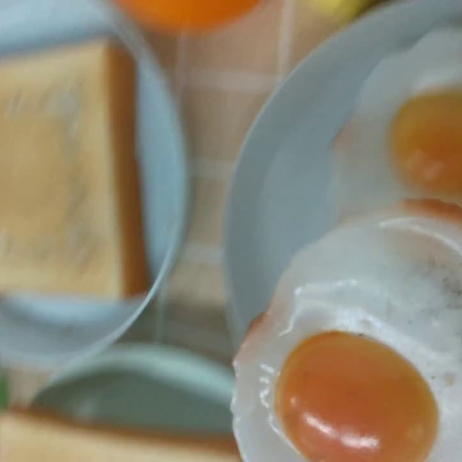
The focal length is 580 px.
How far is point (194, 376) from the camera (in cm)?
25.6
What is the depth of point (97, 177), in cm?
25.1
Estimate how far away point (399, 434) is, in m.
0.11
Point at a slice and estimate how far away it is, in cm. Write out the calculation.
Position in the image: (37, 110)
Opposite edges: (31, 55), (47, 293)
Apparent size = √((47 - 31)² + (293 - 55)²) = 239 px
True size ≈ 10.7 cm
Distance = focal length × true size / apparent size = 580 × 10.7 / 239 = 26.0 cm
